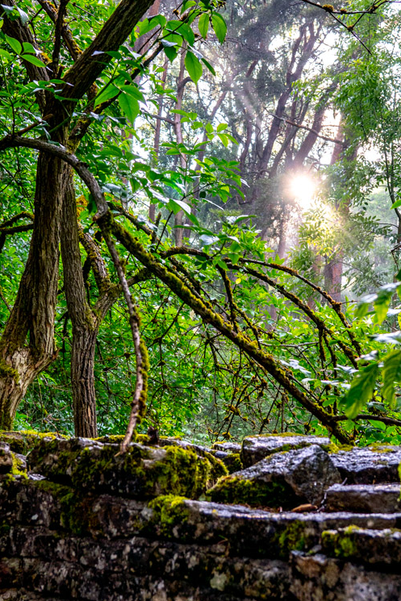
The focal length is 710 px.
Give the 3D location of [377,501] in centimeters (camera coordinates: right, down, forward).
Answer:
(48, 53, 198)

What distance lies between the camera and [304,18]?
20117mm

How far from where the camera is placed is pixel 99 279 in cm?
366

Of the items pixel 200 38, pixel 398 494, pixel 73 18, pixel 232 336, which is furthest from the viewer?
pixel 73 18

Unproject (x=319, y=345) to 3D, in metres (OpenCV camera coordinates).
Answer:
(0.62, 0.22, 3.69)

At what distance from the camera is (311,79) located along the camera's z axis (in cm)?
1507

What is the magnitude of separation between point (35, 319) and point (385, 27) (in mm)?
11655

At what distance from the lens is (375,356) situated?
151cm

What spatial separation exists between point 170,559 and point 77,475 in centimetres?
50

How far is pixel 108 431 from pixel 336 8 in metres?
4.42

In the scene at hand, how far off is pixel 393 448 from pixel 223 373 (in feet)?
7.38

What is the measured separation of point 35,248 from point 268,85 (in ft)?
60.5

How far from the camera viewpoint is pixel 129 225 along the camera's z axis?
421cm

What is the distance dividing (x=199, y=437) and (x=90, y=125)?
8000mm

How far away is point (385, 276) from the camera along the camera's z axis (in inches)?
735

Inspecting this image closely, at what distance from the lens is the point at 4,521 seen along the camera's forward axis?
2.64 m

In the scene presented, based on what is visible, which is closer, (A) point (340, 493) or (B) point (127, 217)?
(A) point (340, 493)

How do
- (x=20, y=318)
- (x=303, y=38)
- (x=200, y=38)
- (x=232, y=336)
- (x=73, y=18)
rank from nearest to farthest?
(x=200, y=38) < (x=232, y=336) < (x=20, y=318) < (x=73, y=18) < (x=303, y=38)

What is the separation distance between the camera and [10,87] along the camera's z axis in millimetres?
3707

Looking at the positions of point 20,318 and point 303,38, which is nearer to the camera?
point 20,318

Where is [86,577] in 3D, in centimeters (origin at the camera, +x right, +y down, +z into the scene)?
(-34, 83, 235)

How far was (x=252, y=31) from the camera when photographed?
67.3 ft

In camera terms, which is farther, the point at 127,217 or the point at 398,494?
the point at 127,217
